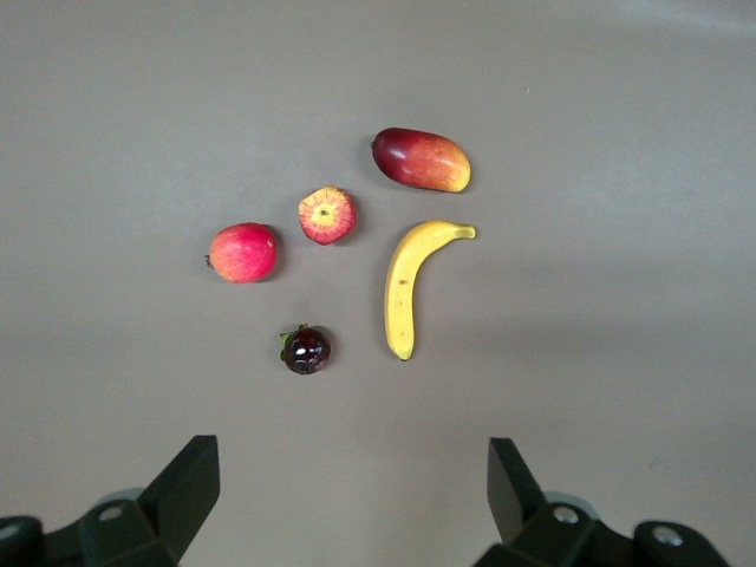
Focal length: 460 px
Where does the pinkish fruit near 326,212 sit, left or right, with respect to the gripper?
Left.
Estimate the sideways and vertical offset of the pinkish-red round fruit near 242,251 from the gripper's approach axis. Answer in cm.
Left by 15.4 cm, then up by 7.3 cm.
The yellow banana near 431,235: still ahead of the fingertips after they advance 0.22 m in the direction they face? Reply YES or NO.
YES.
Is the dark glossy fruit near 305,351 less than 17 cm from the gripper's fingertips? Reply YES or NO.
NO.
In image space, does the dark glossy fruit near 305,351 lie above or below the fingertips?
Above.
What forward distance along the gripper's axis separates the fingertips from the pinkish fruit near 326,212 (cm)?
About 37.9 cm.
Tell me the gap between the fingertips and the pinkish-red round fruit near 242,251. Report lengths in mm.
About 417 mm.
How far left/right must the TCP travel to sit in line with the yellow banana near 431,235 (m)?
Right by 0.071 m.
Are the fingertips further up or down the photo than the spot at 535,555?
Up.
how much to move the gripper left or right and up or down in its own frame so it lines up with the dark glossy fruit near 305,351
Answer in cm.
Left by 8.6 cm, then down by 5.2 cm.
